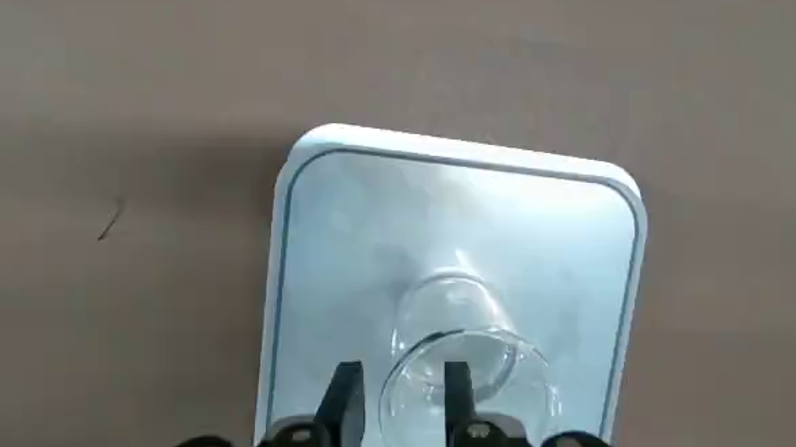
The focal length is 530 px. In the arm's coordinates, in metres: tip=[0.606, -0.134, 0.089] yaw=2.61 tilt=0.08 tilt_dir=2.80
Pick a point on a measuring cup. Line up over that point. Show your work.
Measuring cup: pixel (418, 405)
Spot straight below the gripper: (404, 330)
Gap right in the picture ≈ 0.005 m
Gap up in the picture ≈ -0.027 m
Picture right, in the arm's axes = (cos(yaw), sin(yaw)) = (cos(2.61), sin(2.61)) = (-0.862, 0.507)
Picture up, in the arm's axes = (-sin(yaw), cos(yaw)) = (-0.507, -0.862)
Move = gap right × picture right + gap up × picture up = 0.005 × (-0.862, 0.507) + (-0.027) × (-0.507, -0.862) = (0.009, 0.026) m
Goal = tip + move = (0.606, -0.134) + (0.009, 0.026) = (0.615, -0.108) m
Length of the move = √(0.009² + 0.026²) = 0.028 m
Lined up already (within 0.02 m)? 0.028 ≥ 0.02, so no
